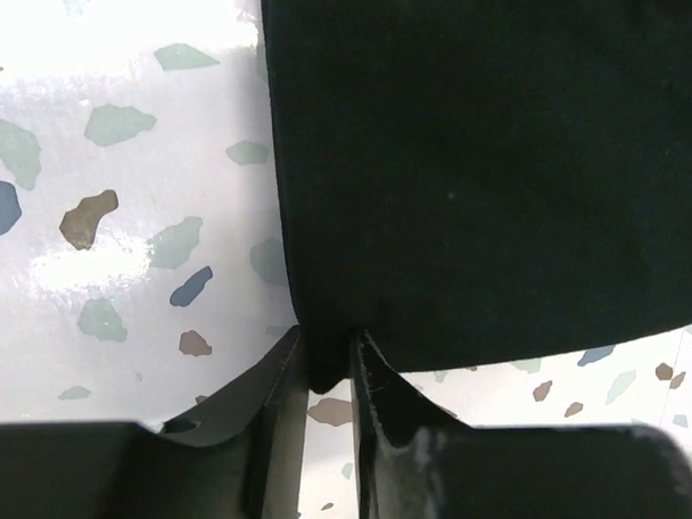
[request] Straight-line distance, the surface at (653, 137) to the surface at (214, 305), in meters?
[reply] 0.16 meters
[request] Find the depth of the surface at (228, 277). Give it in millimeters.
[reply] 138 millimeters
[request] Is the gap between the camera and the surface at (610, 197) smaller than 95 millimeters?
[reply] no
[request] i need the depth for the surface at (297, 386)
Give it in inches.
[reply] 4 inches
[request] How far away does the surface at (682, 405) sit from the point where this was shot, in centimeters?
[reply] 22 centimeters
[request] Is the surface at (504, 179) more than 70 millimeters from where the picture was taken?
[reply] yes
